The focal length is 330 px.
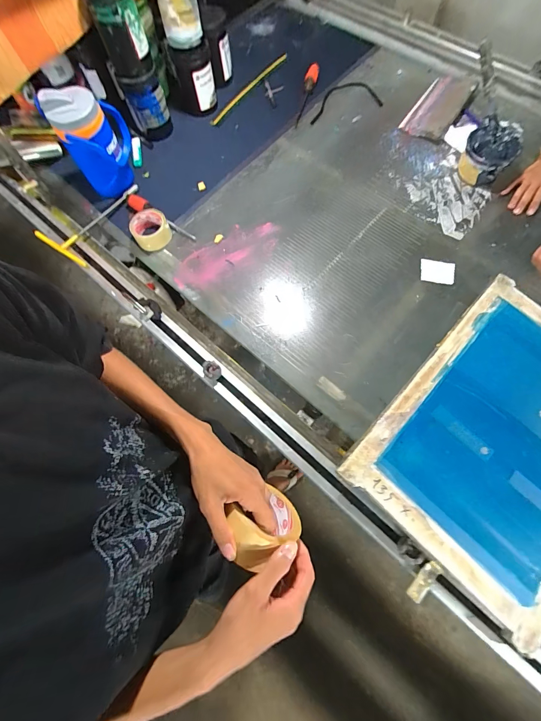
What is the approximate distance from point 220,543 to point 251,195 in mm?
839

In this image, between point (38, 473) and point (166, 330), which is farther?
point (166, 330)

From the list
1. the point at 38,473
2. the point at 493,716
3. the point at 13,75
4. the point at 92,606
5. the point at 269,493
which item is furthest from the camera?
the point at 493,716

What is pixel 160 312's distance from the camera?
75.8 centimetres

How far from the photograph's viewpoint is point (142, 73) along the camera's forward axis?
2.718 feet

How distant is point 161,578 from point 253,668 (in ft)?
4.28

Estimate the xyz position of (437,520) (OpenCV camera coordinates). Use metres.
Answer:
(0.281, 0.268, 0.547)

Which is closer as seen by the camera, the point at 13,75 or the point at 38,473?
the point at 38,473

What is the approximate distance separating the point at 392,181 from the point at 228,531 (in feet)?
3.08

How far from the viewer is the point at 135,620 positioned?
0.33m

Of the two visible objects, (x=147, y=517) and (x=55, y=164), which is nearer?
(x=147, y=517)

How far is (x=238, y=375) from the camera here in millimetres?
730

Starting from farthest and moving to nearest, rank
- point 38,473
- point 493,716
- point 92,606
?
point 493,716, point 92,606, point 38,473

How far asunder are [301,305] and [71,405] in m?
0.59

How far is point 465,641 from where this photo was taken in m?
1.19

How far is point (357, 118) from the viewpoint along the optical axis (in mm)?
973

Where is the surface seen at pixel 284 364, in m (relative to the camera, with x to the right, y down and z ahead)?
(0.031, 0.008, 0.741)

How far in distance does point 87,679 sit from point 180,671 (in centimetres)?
9.8

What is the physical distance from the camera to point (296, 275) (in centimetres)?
81.1

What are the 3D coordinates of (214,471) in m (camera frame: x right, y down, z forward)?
(-0.068, 0.134, 0.394)

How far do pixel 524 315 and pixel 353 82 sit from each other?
0.89 metres

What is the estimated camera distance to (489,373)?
634 mm

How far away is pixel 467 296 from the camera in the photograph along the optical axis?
759 mm
